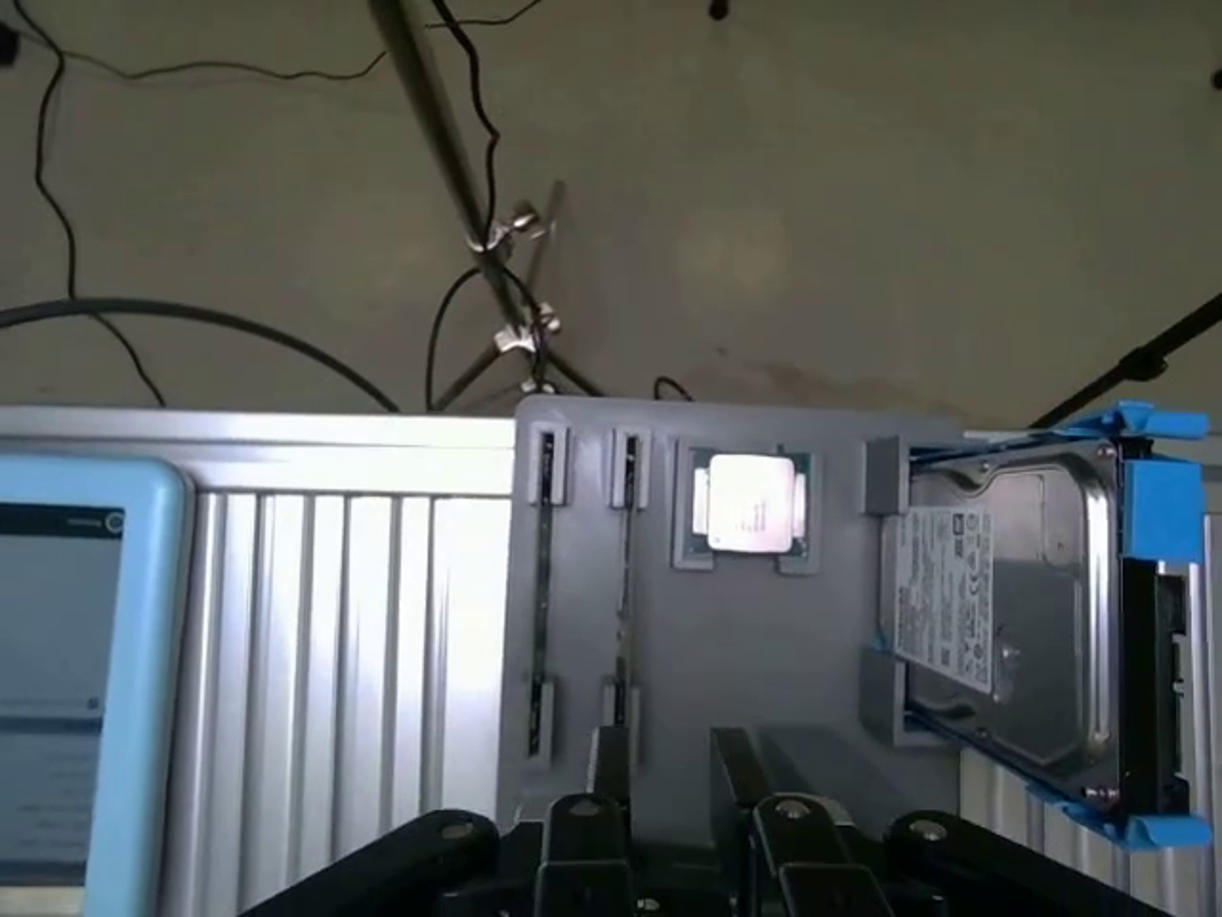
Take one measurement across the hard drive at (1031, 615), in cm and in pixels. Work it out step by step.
Actual size: about 10.2 cm
Opposite edges: (1027, 445), (1036, 782)
Size in pixels = sqrt((1036 - 1027)^2 + (782 - 445)^2) = 337 px
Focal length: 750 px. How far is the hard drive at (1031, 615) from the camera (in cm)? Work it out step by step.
Depth = focal length * actual size / size in pixels = 750 * 10.2 / 337 = 22.7 cm
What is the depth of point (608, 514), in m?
0.339
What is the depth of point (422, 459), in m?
0.348
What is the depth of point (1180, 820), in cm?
18.3
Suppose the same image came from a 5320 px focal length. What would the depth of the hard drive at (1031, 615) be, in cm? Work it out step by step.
Depth = focal length * actual size / size in pixels = 5320 * 10.2 / 337 = 161.0 cm
